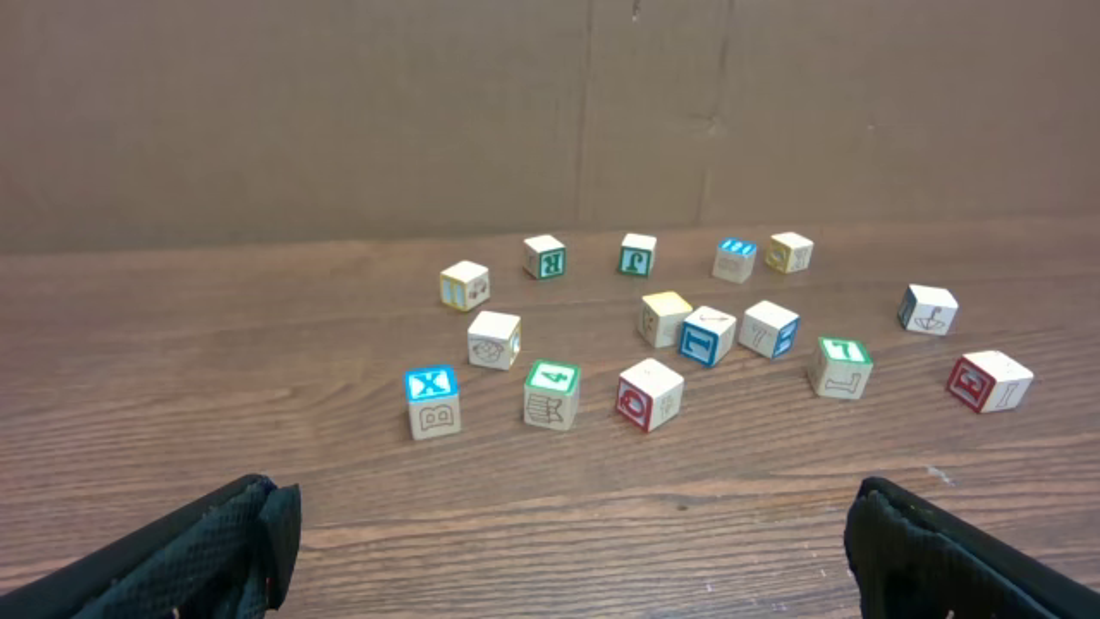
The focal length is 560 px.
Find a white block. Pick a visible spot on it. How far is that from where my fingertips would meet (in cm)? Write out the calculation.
Where the fingertips would meet: at (546, 509), depth ≈ 9.5 cm
White block: at (494, 329), depth ≈ 40.1 cm
Forward = object depth − fingertip depth = 40.1 − 9.5 = 30.6 cm
Right of the fingertips ≈ -4.1 cm
Down from the fingertips ≈ -2.1 cm
Straight-line distance = √(forward² + right² + down²) = √(30.6² + (-4.1)² + (-2.1)²) = 30.9 cm
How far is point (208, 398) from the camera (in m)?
0.372
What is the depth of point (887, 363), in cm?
42.8
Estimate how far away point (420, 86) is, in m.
0.550
